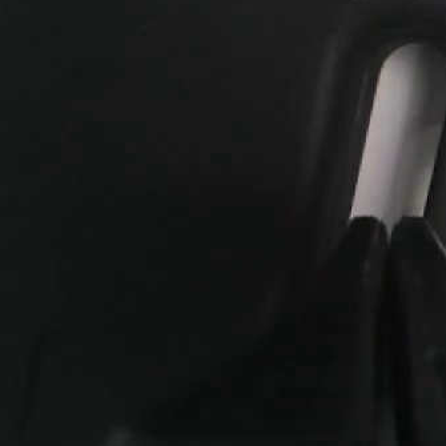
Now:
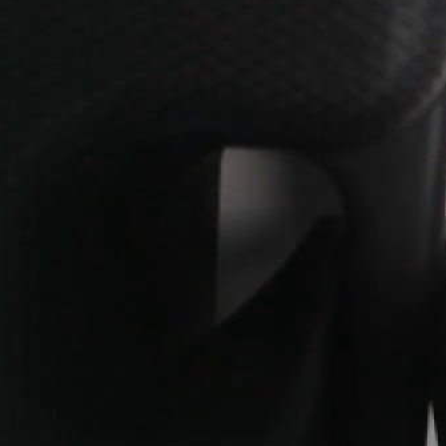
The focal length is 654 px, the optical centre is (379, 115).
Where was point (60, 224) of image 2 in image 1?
[358, 46]
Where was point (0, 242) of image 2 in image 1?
[336, 49]
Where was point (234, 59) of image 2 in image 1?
out of view
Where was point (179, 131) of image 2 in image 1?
[410, 9]
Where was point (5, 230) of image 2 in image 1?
[338, 44]
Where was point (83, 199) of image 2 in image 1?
[367, 37]
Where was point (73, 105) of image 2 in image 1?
out of view
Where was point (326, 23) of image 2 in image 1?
out of view
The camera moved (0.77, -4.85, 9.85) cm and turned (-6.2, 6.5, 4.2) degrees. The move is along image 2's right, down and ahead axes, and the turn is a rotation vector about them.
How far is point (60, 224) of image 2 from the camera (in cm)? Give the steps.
Same point in image 1: (358, 46)
Lens distortion: small
Corrected for the turn = (358, 46) rotated by (6.2, -6.5, -4.2) degrees = (274, -23)
Disparity in y = -23 - 224 = -247 px
Pixels from centre = -23 - 115 = -138 px
Depth = (focal length × move down - pixels from centre × move ahead) / disparity = (654 × (-4.85) - (-138) × 9.85) / (-247) = (-3171.9 - (-1359.3)) / (-247) = -1812.6 / (-247) = 7.3 cm
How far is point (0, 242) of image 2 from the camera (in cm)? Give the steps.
Same point in image 1: (336, 49)
Lens distortion: too large to triangulate
Estimated depth ≈ 7.2 cm
